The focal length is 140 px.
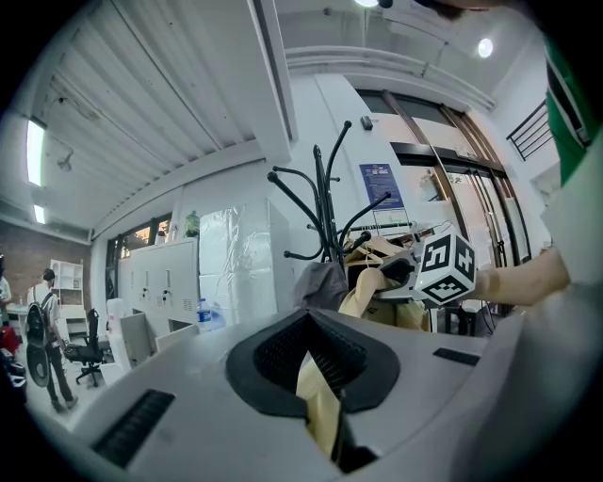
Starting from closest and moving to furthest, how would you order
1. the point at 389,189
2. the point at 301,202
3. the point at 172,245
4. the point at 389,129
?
the point at 301,202, the point at 172,245, the point at 389,189, the point at 389,129

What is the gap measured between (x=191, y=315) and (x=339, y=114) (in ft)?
7.427

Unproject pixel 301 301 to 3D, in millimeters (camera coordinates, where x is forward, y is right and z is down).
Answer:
(265, -6, 119)

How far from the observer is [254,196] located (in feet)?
3.880

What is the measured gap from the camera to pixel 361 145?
3.892 ft

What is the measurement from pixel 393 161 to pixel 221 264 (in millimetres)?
1585

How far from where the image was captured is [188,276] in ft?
2.101

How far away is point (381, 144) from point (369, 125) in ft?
0.835

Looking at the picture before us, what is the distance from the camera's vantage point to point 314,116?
1340mm

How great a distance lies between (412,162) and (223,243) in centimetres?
225.2

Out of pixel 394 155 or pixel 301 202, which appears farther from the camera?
pixel 394 155

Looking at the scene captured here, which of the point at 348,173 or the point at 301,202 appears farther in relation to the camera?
the point at 348,173

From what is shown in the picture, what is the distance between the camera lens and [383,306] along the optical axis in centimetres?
26.1

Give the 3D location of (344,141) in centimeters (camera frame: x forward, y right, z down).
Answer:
(121.6, 39.9, -98.6)

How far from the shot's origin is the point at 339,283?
1.010ft

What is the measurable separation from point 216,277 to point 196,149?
142.1 centimetres

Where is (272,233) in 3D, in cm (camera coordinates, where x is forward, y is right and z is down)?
(63.8, -14.3, -3.2)

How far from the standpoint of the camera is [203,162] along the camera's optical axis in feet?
4.069

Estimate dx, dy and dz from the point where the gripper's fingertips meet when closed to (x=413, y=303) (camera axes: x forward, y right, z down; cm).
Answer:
(13.8, 22.7, 8.2)

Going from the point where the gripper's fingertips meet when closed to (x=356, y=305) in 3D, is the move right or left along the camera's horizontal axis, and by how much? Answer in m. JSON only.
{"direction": "right", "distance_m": 0.081}

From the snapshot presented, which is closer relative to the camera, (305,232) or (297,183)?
(305,232)

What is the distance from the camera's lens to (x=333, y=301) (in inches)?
11.39

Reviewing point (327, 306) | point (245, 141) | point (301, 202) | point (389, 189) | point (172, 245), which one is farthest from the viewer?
point (245, 141)

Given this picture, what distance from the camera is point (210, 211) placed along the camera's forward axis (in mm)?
1213

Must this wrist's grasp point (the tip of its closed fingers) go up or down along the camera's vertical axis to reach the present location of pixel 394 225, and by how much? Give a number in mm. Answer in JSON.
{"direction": "up", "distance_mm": 157}

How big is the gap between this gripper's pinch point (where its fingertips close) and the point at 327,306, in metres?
0.197

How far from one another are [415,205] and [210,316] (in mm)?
1603
